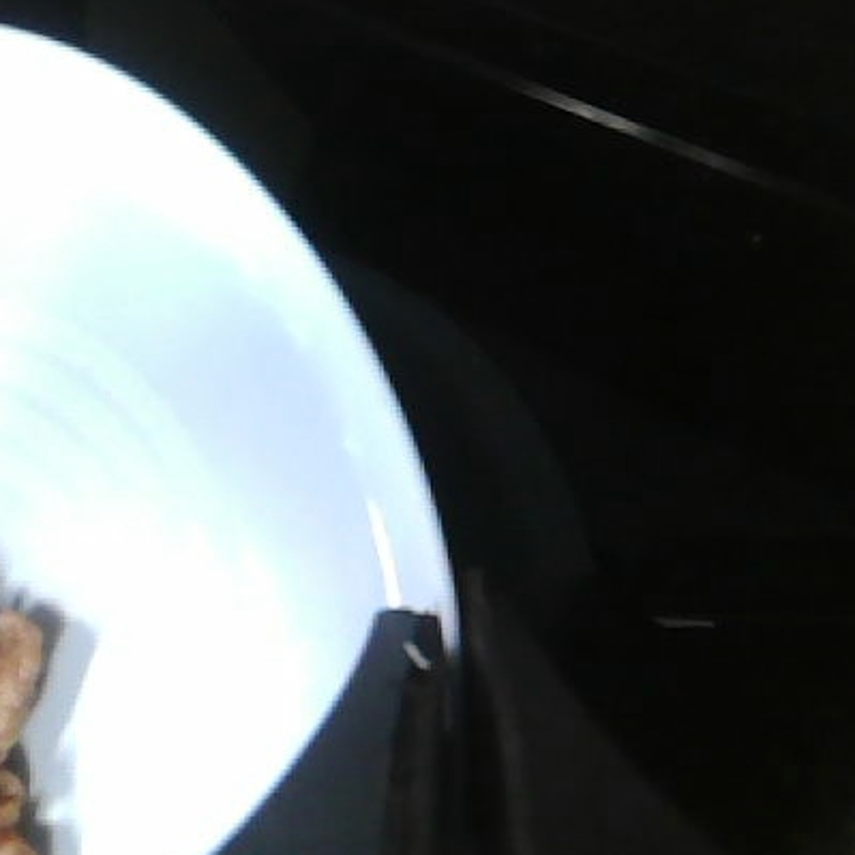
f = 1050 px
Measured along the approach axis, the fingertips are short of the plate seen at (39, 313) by 47 millimeters.
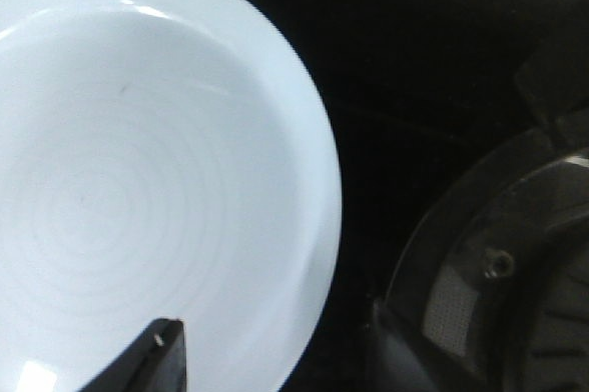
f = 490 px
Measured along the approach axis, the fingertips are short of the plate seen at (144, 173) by 86 millimeters.
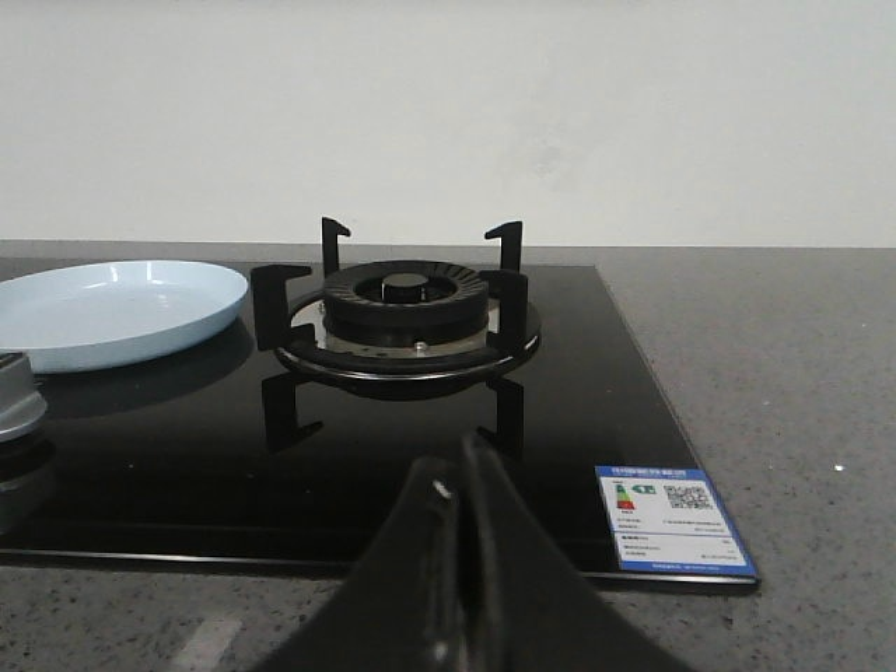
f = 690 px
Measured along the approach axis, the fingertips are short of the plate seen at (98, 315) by 358 millimeters.
